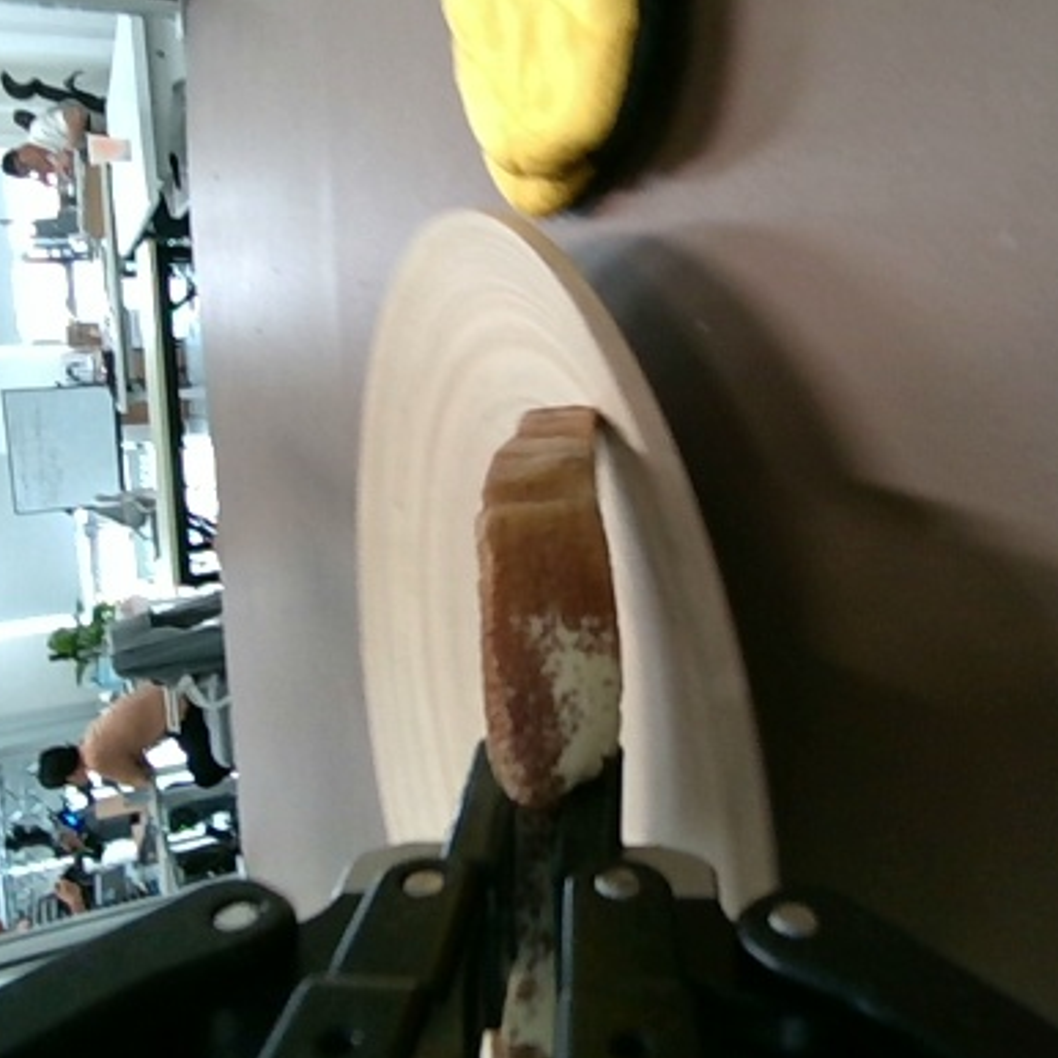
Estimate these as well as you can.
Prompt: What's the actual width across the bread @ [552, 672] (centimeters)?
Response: About 1.8 cm.

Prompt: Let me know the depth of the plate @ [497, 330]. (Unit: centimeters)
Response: About 31.0 cm.

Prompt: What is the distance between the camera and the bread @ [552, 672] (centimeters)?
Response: About 13.8 cm.

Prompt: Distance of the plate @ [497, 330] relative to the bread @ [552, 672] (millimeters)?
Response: About 183 mm.

